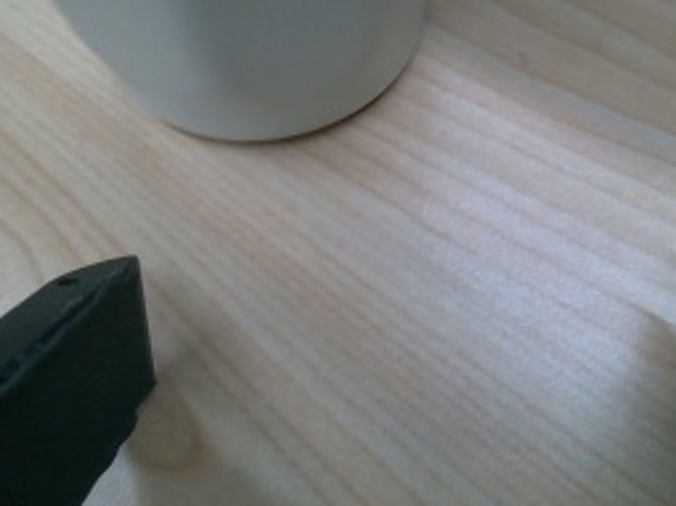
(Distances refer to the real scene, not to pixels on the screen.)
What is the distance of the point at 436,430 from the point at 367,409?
0.038 ft

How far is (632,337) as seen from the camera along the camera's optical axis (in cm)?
9.6

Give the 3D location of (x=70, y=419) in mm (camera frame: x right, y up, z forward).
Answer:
(-29, -18, 66)

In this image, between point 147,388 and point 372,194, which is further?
point 372,194

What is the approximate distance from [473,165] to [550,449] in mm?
54

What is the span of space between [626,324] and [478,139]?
45 millimetres

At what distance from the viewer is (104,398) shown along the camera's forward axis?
0.239ft

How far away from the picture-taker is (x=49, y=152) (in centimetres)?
11.9

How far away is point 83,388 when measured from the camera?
68mm

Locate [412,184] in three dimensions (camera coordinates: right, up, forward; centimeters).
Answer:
(1.5, 1.3, 11.1)

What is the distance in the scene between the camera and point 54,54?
0.131m

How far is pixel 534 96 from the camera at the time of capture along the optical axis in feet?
0.389

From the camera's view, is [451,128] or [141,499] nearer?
[141,499]

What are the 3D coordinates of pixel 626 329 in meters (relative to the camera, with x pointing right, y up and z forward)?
(0.050, -0.013, 0.097)

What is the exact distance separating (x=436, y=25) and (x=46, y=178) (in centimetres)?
8.9

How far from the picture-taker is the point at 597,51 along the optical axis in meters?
0.123

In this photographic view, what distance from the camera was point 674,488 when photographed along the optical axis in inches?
3.40

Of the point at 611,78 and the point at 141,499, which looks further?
the point at 611,78

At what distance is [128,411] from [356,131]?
0.068 metres

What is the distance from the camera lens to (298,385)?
97 millimetres
